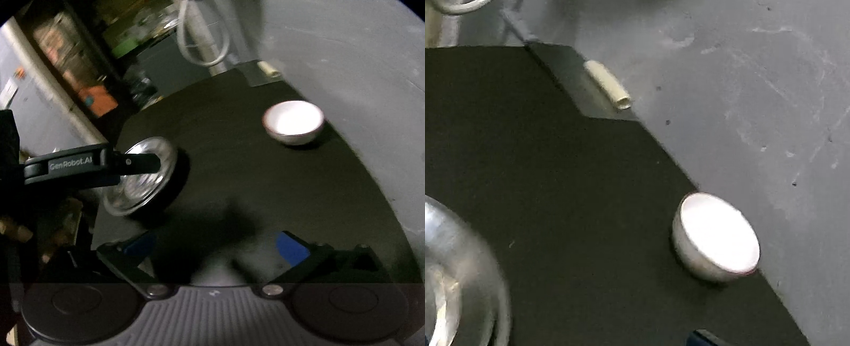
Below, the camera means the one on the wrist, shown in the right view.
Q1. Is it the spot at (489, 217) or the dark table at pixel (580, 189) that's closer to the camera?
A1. the spot at (489, 217)

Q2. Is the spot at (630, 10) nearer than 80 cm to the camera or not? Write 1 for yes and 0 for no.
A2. 1

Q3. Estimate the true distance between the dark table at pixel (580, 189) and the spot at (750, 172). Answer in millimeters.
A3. 170 mm

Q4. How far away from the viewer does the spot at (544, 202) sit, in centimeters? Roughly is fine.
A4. 32 cm

